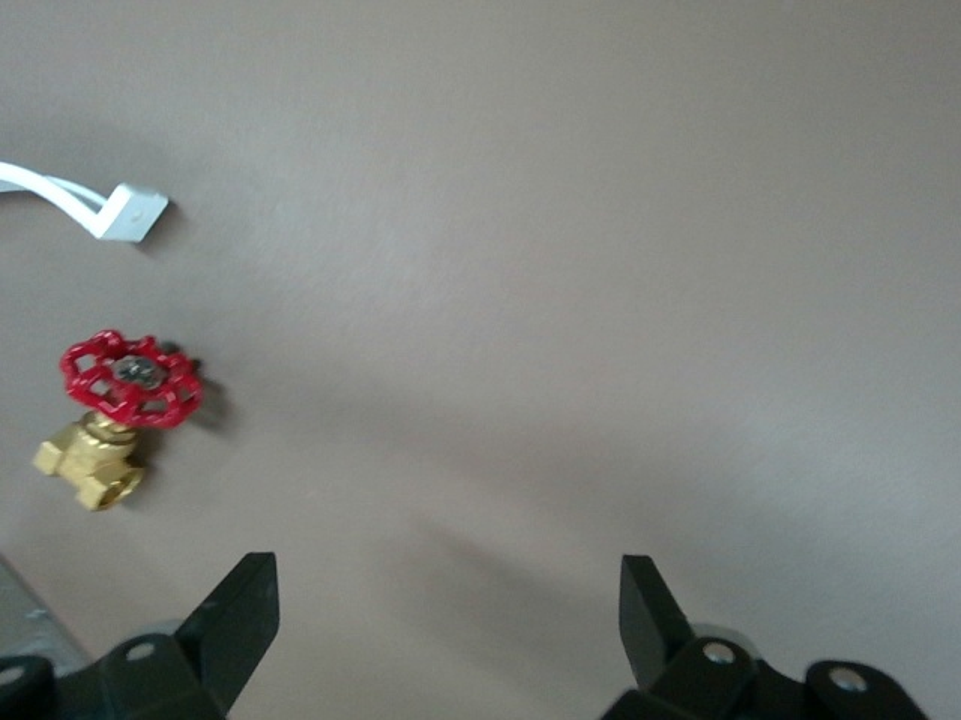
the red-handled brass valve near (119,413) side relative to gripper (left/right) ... left
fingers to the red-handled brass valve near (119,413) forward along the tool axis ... 58 mm
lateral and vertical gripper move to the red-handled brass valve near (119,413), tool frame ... left: 129 mm, up: 39 mm
